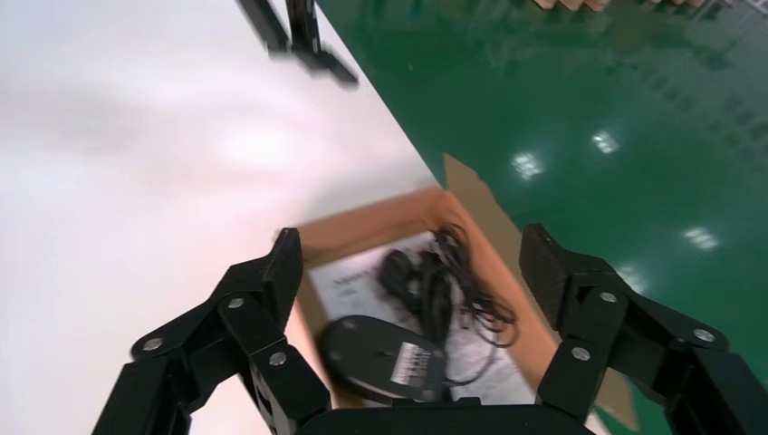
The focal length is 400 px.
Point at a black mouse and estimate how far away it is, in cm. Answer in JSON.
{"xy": [385, 362], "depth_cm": 29.6}
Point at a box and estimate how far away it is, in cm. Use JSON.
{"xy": [361, 227], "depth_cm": 36.9}
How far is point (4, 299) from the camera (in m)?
0.271
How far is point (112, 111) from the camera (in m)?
0.383
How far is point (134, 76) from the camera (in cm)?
41.7
